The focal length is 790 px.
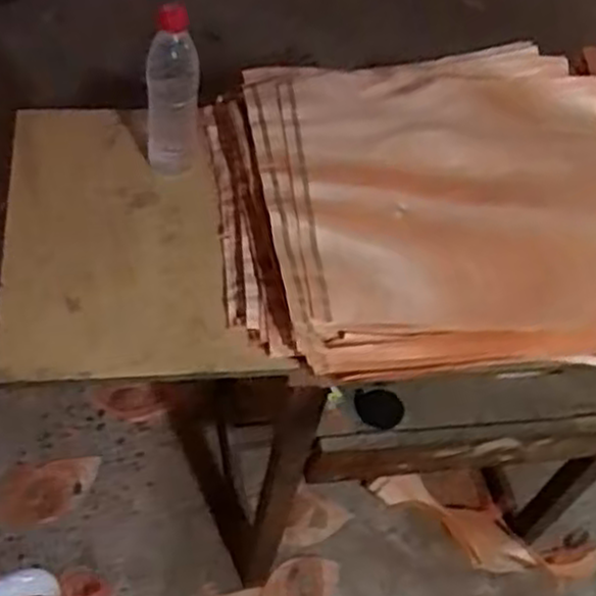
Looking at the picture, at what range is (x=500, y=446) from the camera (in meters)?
1.089

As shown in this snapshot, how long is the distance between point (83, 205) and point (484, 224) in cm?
50.0

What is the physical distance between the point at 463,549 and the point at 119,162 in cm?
98.2

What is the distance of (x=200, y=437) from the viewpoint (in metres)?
1.626

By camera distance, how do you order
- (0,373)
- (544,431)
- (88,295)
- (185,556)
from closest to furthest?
(0,373), (88,295), (544,431), (185,556)

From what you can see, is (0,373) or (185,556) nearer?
(0,373)

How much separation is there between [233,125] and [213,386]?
2.440ft

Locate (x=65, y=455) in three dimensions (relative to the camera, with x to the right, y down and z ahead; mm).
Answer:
(-466, 316, 1556)

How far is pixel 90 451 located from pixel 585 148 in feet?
3.497

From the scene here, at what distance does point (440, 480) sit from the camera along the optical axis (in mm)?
1552

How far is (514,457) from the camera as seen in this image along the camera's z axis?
1.119 meters

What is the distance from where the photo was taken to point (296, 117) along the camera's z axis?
1.024m

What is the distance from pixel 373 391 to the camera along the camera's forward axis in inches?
41.44

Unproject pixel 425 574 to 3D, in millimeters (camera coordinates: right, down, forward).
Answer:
(235, 516, 1498)

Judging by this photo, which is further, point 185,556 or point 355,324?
point 185,556

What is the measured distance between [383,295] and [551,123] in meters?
0.411

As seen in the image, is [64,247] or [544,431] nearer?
[64,247]

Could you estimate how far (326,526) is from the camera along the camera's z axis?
1.523m

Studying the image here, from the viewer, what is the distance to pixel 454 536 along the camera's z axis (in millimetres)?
1533

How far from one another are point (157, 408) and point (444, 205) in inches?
35.03

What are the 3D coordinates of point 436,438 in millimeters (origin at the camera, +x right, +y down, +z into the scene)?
(181, 185, 1058)

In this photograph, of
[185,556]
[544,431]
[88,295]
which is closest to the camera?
[88,295]

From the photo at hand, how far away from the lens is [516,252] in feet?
3.077
